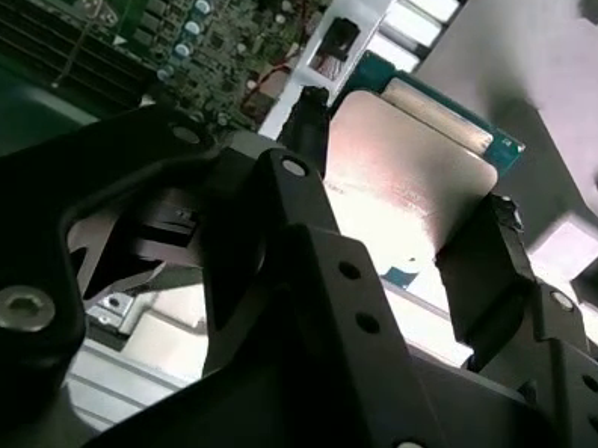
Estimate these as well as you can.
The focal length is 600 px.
(1) What distance separates pixel column 592, row 125 from the camera?
[1] 35.6 cm
[2] 16.7 cm
Solution: [1]
(2) Which is nearer to the camera, would you say: pixel column 192, row 435 or pixel column 459, row 275?
[1] pixel column 192, row 435
[2] pixel column 459, row 275
Solution: [1]
(3) What depth does the camera see pixel column 506, row 427 at?
[1] 8.0 cm
[2] 14.1 cm
Solution: [1]
(4) Depth of pixel column 583, row 337 from the viewer?
[1] 5.0 cm
[2] 23.2 cm
[3] 49.6 cm
[4] 10.8 cm
Solution: [4]
(5) How far is pixel column 437, row 85 from where the picture was taken?
[1] 143.4 cm
[2] 286.9 cm
[3] 35.8 cm
[4] 71.6 cm
Solution: [3]
(6) From pixel column 459, row 275, how far is pixel column 483, row 243?
Solution: 1.0 cm
(7) Check: pixel column 483, row 243 nearer than 17 cm to camera?
[1] No
[2] Yes
Solution: [2]
(8) What's the straight distance from pixel column 437, row 85 over to pixel column 506, row 427?
[1] 14.4 cm
[2] 30.5 cm
[3] 6.8 cm
[4] 3.2 cm
Solution: [2]
